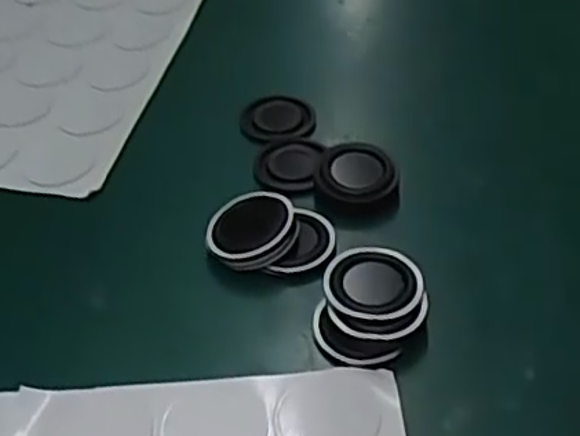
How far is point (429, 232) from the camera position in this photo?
358mm

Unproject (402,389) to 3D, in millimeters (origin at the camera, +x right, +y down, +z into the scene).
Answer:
(43, 65, 304)

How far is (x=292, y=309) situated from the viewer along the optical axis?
335 mm

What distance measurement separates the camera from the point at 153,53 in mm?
474

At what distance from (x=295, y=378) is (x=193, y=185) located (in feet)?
0.400

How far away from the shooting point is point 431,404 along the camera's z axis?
0.985 ft

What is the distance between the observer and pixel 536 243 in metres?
0.356

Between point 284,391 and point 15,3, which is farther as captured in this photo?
point 15,3

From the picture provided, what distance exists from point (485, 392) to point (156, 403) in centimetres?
12.3

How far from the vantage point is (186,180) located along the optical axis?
0.394 meters

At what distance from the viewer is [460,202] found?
14.62 inches

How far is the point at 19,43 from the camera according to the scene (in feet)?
1.610

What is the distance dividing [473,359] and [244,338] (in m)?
0.091

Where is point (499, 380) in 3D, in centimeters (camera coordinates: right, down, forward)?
(8.0, 6.2, 30.5)

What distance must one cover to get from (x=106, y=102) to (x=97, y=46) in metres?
0.062

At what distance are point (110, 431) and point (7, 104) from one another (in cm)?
22.5

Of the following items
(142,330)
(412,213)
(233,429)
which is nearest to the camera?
(233,429)

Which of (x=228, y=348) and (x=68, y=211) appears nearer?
(x=228, y=348)

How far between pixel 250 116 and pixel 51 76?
123 millimetres

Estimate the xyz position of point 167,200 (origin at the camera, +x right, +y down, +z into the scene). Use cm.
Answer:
(-5.7, -0.8, 37.9)

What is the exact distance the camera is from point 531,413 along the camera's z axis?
0.971ft

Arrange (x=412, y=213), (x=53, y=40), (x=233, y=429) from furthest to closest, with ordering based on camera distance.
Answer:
1. (x=53, y=40)
2. (x=412, y=213)
3. (x=233, y=429)
